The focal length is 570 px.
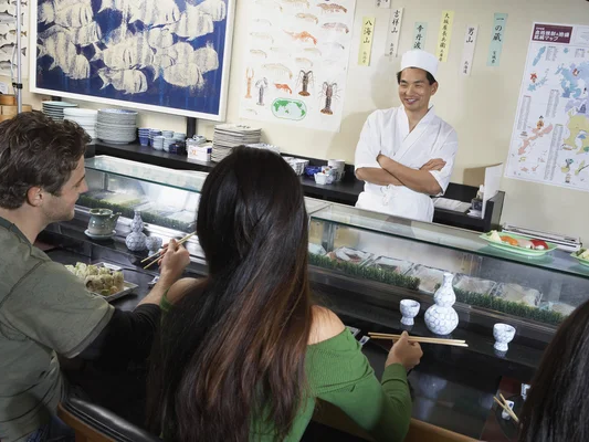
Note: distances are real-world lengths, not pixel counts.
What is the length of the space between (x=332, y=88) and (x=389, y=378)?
3.09 m

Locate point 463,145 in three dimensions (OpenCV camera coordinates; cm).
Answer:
(115, -52, 390)

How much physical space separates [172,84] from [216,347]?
399 cm

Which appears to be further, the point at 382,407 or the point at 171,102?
the point at 171,102

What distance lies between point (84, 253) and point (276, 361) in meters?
1.59

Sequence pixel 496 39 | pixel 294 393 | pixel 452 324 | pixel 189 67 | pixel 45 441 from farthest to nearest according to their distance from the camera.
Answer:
pixel 189 67 → pixel 496 39 → pixel 452 324 → pixel 45 441 → pixel 294 393

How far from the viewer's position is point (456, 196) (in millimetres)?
3951

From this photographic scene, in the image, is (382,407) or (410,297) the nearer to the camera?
(382,407)

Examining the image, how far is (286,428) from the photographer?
115 cm

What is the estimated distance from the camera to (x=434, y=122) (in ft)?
11.0

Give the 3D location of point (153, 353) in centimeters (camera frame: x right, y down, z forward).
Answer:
(-32, 30, 132)

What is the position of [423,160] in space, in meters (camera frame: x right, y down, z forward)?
(0.75, -0.35, 3.33)

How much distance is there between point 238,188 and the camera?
1.11 metres

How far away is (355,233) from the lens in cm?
202

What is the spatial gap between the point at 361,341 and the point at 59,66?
450 centimetres

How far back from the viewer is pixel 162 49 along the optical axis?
4.77m

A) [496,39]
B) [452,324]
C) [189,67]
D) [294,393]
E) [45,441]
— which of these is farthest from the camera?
[189,67]

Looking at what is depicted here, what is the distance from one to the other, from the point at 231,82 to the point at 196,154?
0.67 meters

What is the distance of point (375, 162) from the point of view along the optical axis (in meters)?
3.30

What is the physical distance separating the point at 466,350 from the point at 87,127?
399 centimetres

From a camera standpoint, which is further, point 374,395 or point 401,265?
point 401,265

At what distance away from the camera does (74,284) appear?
1.38 metres

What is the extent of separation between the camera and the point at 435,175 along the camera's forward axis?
3173mm
